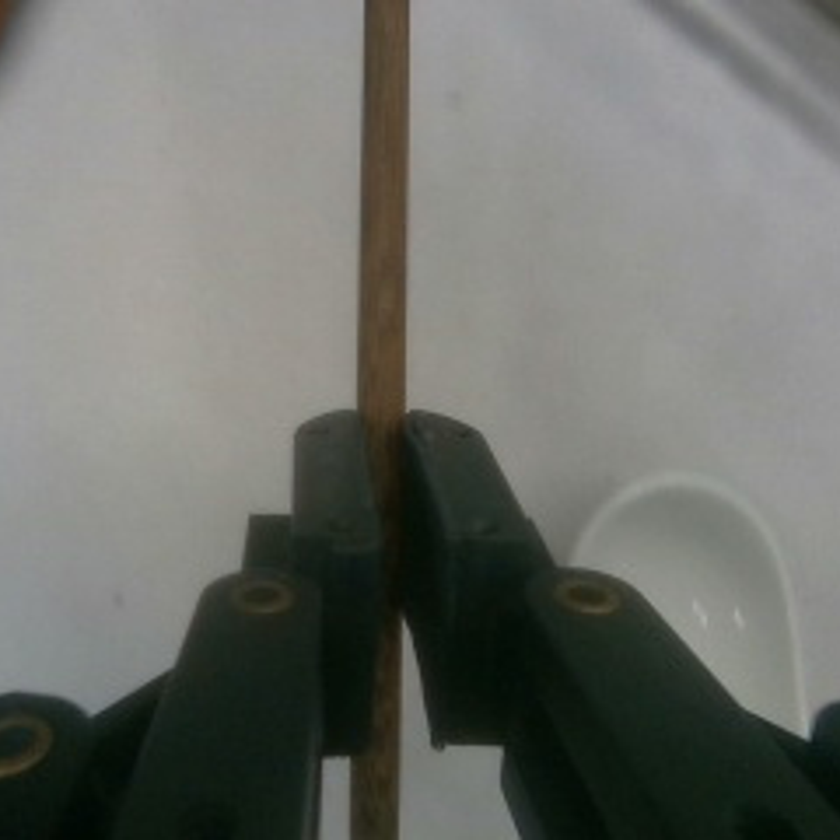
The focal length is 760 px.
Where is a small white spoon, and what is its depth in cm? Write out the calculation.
Location: (694, 579)
Edges: (611, 498), (799, 649)
Apparent size = sqrt((799 - 611)^2 + (649 - 498)^2) = 241 px
Actual size ≈ 4.7 cm
Depth = focal length * actual size / apparent size = 760 * 4.7 / 241 = 14.8 cm
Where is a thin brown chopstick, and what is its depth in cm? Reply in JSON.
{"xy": [383, 211], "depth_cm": 8.7}
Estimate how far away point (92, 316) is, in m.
0.17
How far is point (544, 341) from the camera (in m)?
0.16
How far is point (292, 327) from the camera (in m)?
0.17
